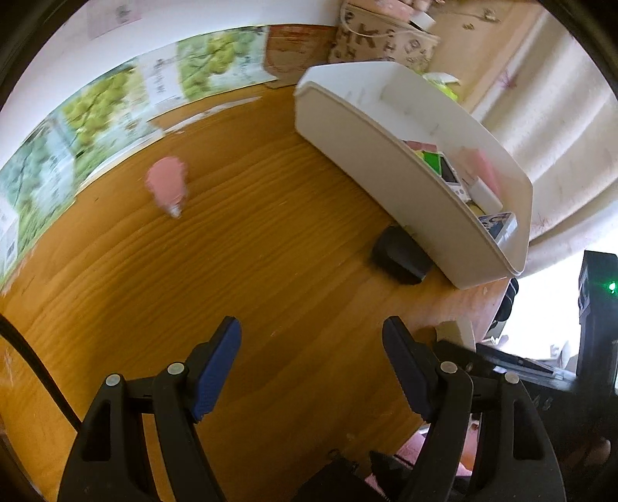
the depth at pixel (x=135, y=303) (inches)? Answer in a sentence.
Answer:
From where the picture was taken, pixel (x=135, y=303) is about 6.6 inches away.
Depth to pixel (x=358, y=445), please. I need it in inches. Answer in a sentence.
Answer:
Judging by eye, pixel (x=358, y=445) is 6.3 inches from the camera.
Which is the closer of the two, pixel (x=278, y=401) or pixel (x=393, y=321)? Answer in a sentence.
Answer:
In the depth comparison of pixel (x=278, y=401) and pixel (x=393, y=321), the closer one is pixel (x=393, y=321).
